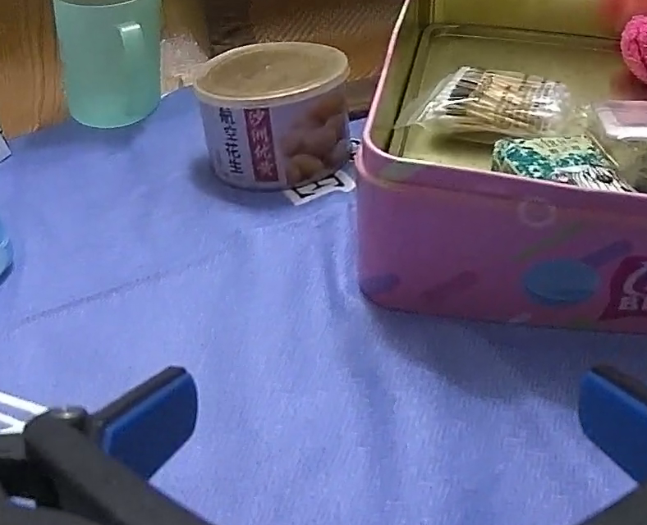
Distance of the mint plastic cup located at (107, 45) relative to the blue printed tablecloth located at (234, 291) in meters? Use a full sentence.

A string stretched from the blue printed tablecloth located at (234, 291) to the mint plastic cup located at (107, 45) would measure 0.216 metres.

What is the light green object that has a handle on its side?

A cup

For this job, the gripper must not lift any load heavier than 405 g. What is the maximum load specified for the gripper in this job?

The maximum load specified for the gripper is 405 g.

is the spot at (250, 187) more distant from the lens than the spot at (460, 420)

Yep

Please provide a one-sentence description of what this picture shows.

A gripper is positioned above a blue cloth on which a mint green cup, a can of peanuts and an open pink tin holding small packaged items have been placed.

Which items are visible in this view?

The view contains a mint green cup, a can of peanuts, an open pink tin with small packages inside, a blue cloth and parts of a gripper.

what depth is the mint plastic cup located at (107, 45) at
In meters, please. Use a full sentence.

The z-distance from the camera to the mint plastic cup located at (107, 45) is 0.372 metres.

